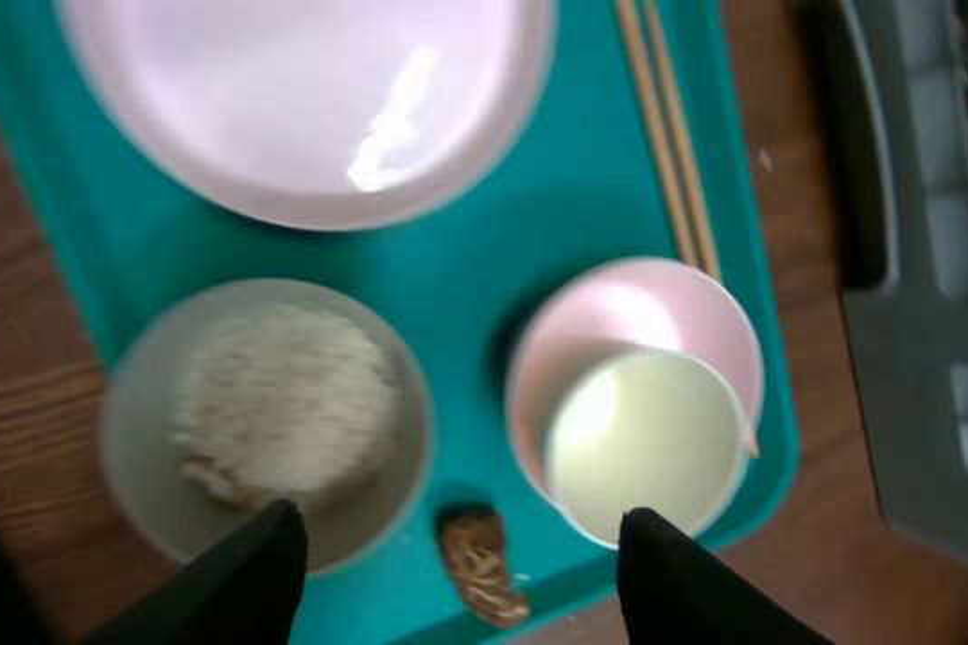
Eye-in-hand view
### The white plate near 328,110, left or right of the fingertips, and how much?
Left: 2.3 in.

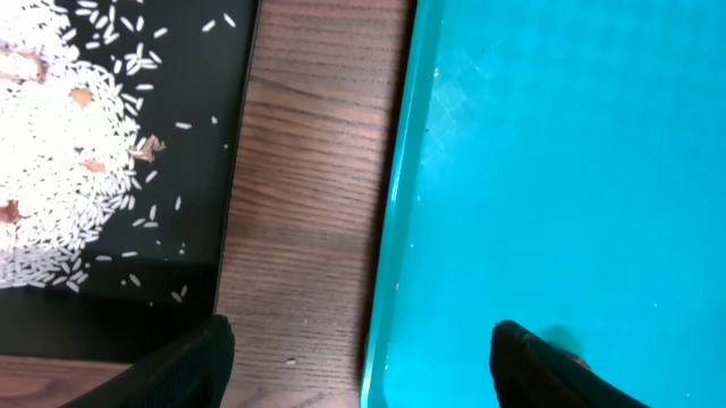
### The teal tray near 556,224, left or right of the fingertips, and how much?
Right: 4.3 in.

